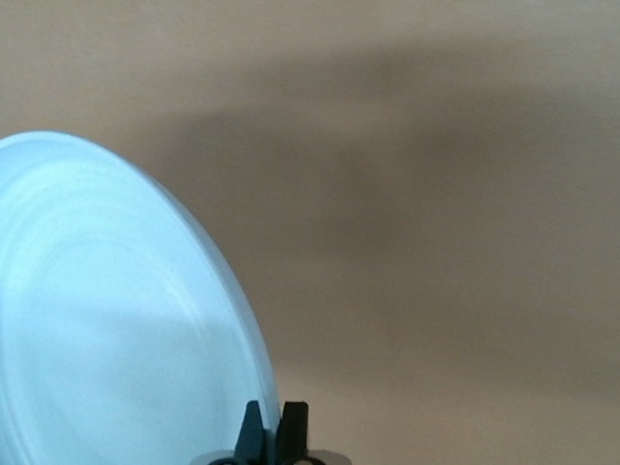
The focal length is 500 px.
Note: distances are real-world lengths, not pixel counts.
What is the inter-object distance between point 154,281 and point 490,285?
241 millimetres

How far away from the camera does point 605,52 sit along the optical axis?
10.73 inches

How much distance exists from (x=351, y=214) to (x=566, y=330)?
6.54 inches

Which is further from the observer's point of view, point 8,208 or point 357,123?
point 357,123

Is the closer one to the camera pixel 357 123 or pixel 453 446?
pixel 357 123

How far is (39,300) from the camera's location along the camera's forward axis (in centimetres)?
20.5

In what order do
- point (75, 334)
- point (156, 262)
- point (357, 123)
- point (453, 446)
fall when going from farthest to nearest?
point (453, 446) > point (357, 123) > point (75, 334) > point (156, 262)

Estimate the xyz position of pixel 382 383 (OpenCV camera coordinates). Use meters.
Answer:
(0.059, 0.122, 0.401)

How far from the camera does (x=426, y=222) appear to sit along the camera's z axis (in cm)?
34.2

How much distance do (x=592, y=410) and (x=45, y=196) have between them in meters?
0.367

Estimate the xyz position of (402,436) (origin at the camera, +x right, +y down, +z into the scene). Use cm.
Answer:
(7.8, 17.1, 41.3)

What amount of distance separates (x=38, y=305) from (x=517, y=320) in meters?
0.293

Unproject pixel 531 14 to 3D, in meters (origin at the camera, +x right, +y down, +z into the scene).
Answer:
(0.123, -0.121, 0.279)

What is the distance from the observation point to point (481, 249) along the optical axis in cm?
33.5

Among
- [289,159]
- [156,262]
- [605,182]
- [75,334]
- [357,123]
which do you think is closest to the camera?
[156,262]

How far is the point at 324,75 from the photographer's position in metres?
0.332

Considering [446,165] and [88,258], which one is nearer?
[88,258]

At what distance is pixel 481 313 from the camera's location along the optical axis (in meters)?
0.350

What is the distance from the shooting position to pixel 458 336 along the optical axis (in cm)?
36.3

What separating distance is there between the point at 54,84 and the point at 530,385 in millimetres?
440

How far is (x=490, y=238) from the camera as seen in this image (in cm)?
33.0

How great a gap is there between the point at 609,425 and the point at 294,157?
29.4cm

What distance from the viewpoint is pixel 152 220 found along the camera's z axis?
17.2 centimetres
